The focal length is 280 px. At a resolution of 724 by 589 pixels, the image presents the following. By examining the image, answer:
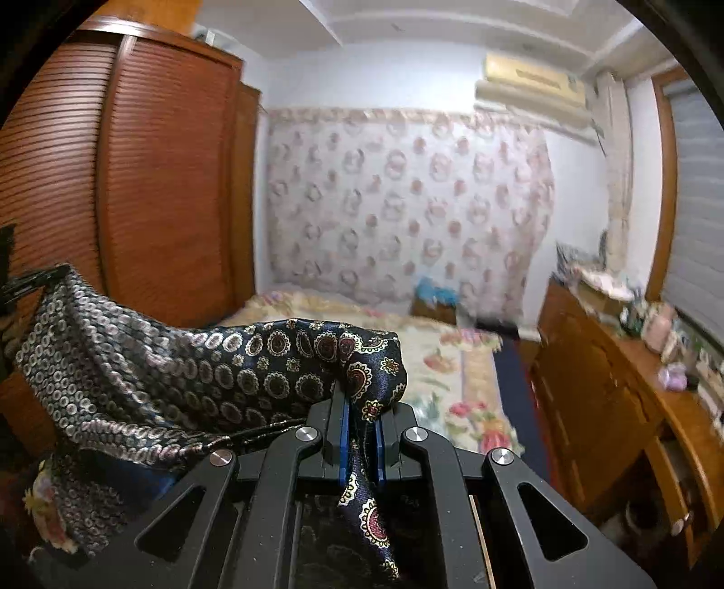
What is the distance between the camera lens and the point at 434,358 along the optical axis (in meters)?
1.22

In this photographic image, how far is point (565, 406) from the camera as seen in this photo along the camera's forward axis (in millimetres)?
1280

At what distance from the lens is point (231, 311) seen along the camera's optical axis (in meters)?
1.49

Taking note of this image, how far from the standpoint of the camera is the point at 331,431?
81mm

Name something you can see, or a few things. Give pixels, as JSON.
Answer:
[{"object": "wooden dresser", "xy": [625, 399]}, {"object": "cloth", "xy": [190, 372]}]

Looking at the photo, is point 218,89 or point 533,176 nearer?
point 218,89

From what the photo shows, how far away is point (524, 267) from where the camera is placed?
1.87 meters

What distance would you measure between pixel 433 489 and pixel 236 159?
1.56 metres

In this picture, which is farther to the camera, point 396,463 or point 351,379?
point 351,379

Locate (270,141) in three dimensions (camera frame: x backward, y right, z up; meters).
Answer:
(-2.017, -0.728, 1.429)

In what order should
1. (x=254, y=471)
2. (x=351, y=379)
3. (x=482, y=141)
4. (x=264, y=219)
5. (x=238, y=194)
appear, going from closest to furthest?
(x=254, y=471) < (x=351, y=379) < (x=238, y=194) < (x=482, y=141) < (x=264, y=219)

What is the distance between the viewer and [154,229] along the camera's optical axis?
0.86 meters

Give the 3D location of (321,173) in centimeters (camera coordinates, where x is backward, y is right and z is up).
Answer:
(-203.5, -28.0, 107.7)

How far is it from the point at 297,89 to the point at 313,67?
0.831 ft

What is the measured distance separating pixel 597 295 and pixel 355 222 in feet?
5.71

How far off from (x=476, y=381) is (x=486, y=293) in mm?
1137

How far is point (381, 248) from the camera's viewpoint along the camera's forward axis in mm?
2140

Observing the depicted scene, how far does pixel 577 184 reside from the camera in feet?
4.99
